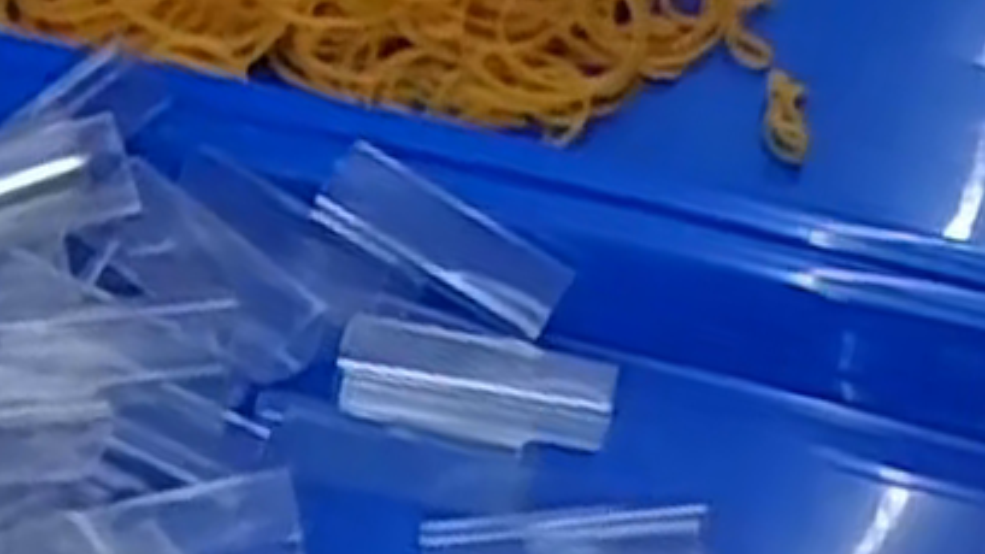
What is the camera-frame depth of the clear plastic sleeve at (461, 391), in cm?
36.9
